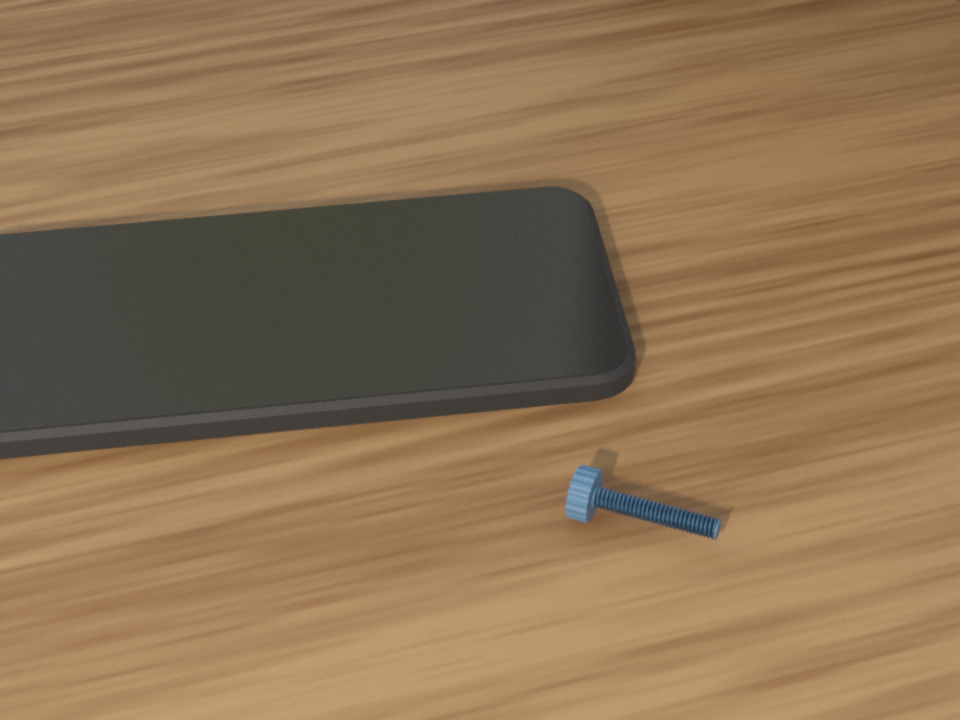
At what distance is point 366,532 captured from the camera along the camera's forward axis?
431 millimetres

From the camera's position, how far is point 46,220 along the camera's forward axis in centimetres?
51.7

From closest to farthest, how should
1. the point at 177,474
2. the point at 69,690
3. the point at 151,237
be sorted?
the point at 69,690 < the point at 177,474 < the point at 151,237

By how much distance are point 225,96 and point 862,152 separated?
179 mm

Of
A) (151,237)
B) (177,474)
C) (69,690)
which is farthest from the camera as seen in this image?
(151,237)

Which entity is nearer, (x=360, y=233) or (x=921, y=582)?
(x=921, y=582)

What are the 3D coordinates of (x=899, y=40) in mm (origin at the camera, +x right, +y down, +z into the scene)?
(123, -94, 580)

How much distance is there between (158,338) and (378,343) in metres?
0.052

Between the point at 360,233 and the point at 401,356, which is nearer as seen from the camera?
the point at 401,356

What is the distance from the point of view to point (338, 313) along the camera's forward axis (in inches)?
18.68

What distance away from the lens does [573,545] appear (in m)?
0.427

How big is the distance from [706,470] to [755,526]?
0.065 feet

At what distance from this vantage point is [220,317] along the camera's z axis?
0.474 meters

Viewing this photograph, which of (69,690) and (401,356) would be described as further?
(401,356)

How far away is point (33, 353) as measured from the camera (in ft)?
1.524

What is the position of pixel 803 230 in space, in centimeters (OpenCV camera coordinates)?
(8.4, -3.3, 51.1)

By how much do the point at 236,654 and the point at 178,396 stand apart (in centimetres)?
7.3

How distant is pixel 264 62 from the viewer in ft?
1.883

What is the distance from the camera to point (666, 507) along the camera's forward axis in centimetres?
42.5

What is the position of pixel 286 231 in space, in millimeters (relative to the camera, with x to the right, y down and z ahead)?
(-49, -32, 499)

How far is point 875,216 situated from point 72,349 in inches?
8.19

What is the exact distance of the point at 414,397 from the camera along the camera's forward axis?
45.3cm

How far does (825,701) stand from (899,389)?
0.320 ft
